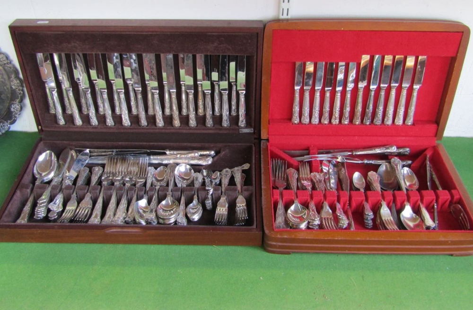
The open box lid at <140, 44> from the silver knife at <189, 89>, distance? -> 0.17 metres
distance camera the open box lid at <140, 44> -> 1.46 metres
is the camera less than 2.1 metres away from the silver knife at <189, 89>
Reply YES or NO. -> YES
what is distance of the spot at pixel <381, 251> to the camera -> 1.39 metres
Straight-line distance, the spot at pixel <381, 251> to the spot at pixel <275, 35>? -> 0.56 metres
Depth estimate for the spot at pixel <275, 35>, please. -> 1.46 metres
